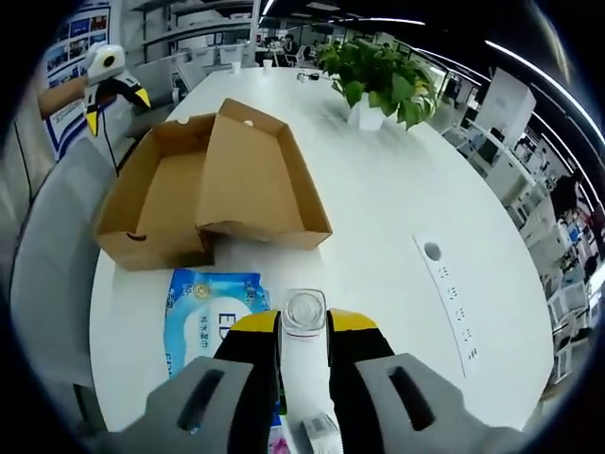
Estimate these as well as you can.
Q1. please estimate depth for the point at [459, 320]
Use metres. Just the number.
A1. 0.226

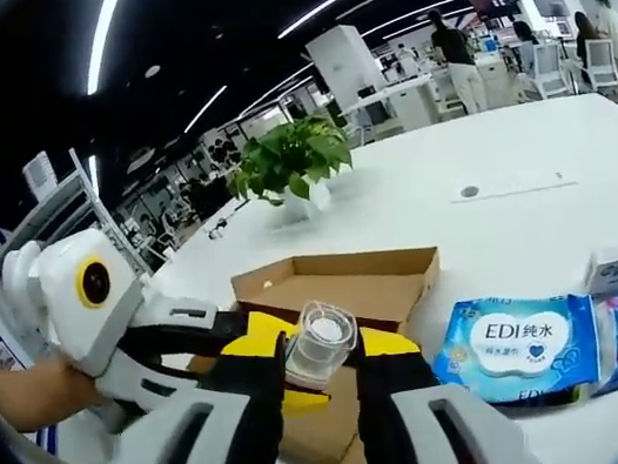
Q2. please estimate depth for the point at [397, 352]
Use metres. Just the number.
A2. 0.080

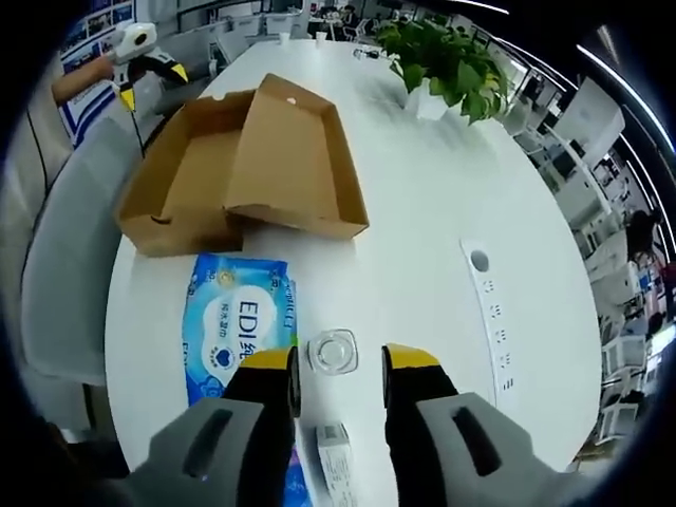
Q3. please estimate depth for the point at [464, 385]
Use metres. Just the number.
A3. 0.221

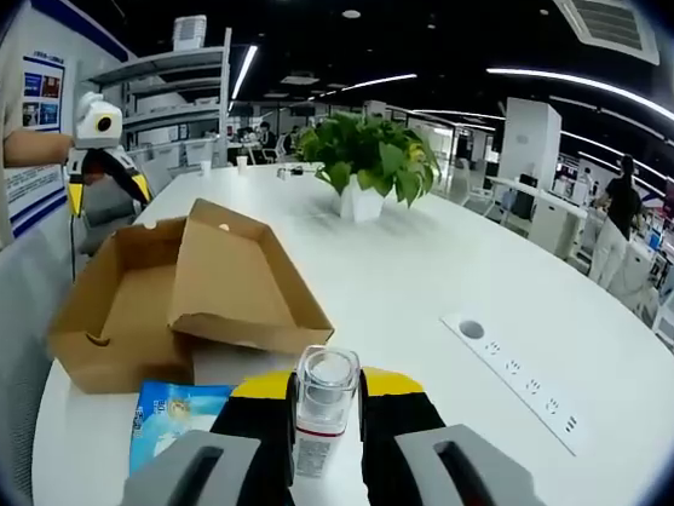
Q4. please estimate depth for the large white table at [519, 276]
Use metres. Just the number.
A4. 0.468

